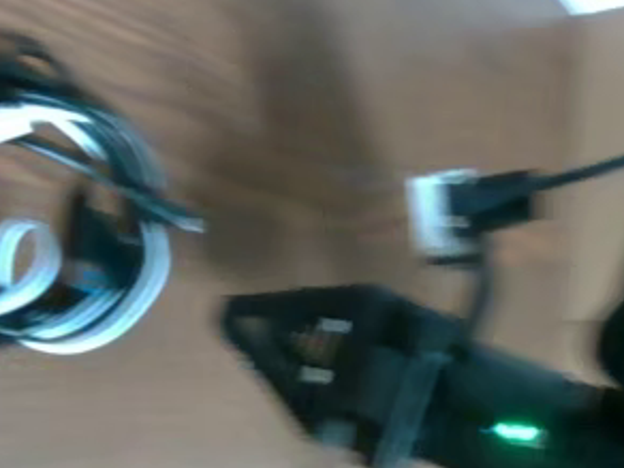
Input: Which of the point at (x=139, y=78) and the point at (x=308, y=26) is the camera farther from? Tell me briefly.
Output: It would be the point at (x=308, y=26).
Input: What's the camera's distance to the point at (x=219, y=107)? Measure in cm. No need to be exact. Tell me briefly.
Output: Maybe 40 cm.
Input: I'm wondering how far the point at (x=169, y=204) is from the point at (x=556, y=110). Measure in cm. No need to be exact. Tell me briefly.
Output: About 64 cm, straight-line.
